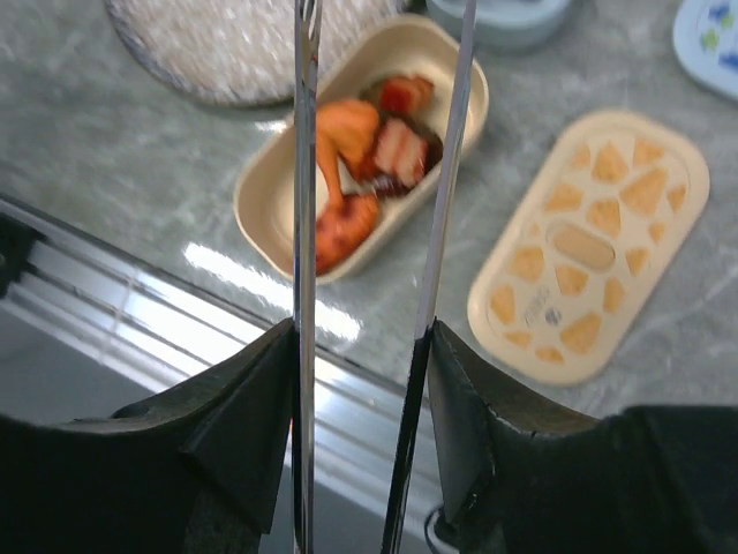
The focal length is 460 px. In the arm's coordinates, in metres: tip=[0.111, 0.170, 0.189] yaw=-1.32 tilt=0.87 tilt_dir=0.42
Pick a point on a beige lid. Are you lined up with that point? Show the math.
Beige lid: at (588, 242)
Going straight down, the gripper lands at: (424, 293)
Gap right in the picture ≈ 0.112 m
Gap up in the picture ≈ 0.036 m
Picture right, in the arm's axes = (cos(yaw), sin(yaw)) = (cos(-1.32), sin(-1.32)) = (0.248, -0.969)
Picture up, in the arm's axes = (-sin(yaw), cos(yaw)) = (0.969, 0.248)
Move = gap right × picture right + gap up × picture up = 0.112 × (0.248, -0.969) + 0.036 × (0.969, 0.248) = (0.063, -0.100) m
Goal = tip + move = (0.111, 0.170) + (0.063, -0.100) = (0.174, 0.070) m
Length of the move = √(0.063² + (-0.100)²) = 0.118 m
Lined up (within 0.02 m)? 0.118 ≥ 0.02, so no
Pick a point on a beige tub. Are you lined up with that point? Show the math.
Beige tub: at (270, 191)
Going straight down, the gripper lands at: (424, 293)
Gap right in the picture ≈ -0.115 m
Gap up in the picture ≈ 0.077 m
Picture right, in the arm's axes = (cos(yaw), sin(yaw)) = (cos(-1.32), sin(-1.32)) = (0.248, -0.969)
Picture up, in the arm's axes = (-sin(yaw), cos(yaw)) = (0.969, 0.248)
Move = gap right × picture right + gap up × picture up = -0.115 × (0.248, -0.969) + 0.077 × (0.969, 0.248) = (0.046, 0.131) m
Goal = tip + move = (0.111, 0.170) + (0.046, 0.131) = (0.157, 0.301) m
Length of the move = √(0.046² + 0.131²) = 0.139 m
Lined up (within 0.02 m)? 0.139 ≥ 0.02, so no
